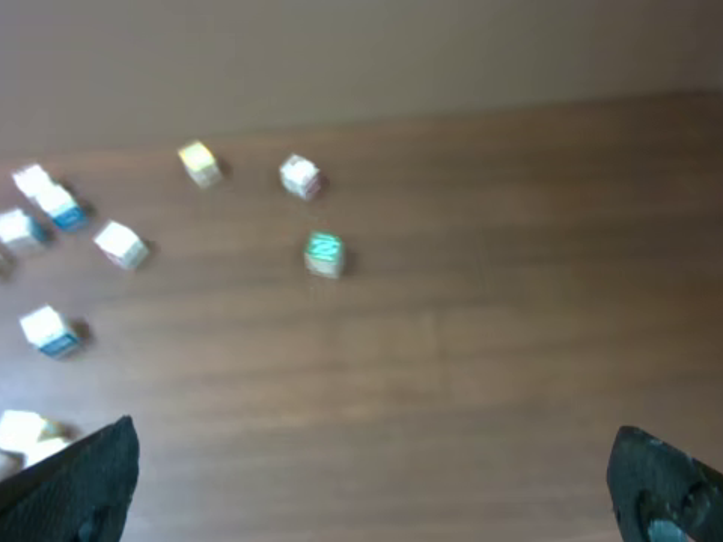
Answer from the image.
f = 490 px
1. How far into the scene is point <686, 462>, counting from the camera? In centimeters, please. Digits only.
7.4
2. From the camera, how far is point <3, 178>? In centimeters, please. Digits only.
60.7
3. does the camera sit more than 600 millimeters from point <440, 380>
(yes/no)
No
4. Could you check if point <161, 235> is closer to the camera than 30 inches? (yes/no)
Yes
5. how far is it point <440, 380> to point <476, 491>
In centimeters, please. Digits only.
10.0
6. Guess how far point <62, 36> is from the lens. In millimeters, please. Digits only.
506
